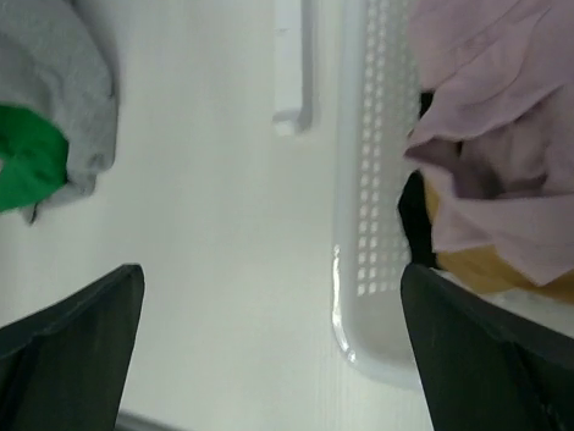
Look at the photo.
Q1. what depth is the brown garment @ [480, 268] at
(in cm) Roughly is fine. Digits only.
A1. 33

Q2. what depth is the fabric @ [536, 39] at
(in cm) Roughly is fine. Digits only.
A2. 24

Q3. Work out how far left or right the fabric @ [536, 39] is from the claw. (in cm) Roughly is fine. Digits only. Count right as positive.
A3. 14

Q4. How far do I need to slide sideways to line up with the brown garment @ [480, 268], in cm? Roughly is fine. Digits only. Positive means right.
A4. 14

